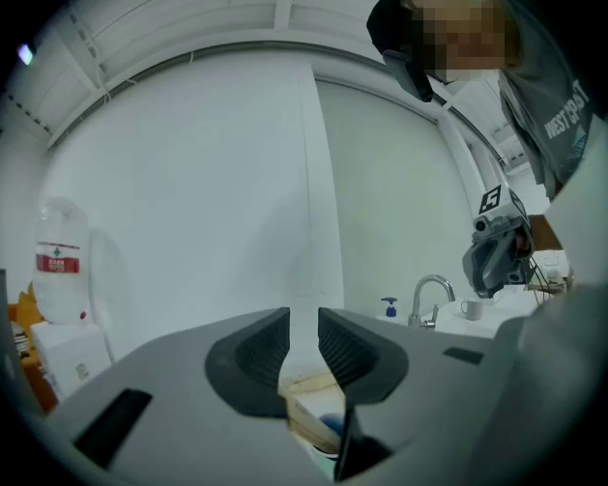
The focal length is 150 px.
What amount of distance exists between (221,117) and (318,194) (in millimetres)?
555

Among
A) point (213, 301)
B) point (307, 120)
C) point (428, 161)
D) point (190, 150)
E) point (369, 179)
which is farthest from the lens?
point (428, 161)

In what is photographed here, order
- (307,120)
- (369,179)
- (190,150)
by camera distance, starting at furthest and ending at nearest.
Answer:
(369,179) > (307,120) > (190,150)

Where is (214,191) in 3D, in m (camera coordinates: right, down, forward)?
(-0.293, -0.167, 0.418)

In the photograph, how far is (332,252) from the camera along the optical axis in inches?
17.27

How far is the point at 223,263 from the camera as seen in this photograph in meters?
0.395

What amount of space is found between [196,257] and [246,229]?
0.177 metres

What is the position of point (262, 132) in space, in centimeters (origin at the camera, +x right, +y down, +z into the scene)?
(-16.0, -42.5, 47.1)

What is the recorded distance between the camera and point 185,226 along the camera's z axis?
38.9cm

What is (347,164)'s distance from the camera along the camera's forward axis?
692 mm

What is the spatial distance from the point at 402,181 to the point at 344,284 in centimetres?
71.5

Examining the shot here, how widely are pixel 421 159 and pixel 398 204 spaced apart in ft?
1.863

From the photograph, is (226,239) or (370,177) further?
(370,177)

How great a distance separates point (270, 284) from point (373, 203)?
0.615 meters

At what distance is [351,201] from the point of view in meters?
0.659

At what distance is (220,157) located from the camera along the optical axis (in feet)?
1.430

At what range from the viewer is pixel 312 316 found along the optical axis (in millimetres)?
408

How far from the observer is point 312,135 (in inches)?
19.52

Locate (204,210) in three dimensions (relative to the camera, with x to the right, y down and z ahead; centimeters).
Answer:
(-31.7, -10.4, 40.6)

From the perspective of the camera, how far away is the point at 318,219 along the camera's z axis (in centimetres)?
44.7

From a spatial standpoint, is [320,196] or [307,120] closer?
[320,196]

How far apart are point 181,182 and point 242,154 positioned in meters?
0.241

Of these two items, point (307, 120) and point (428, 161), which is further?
point (428, 161)
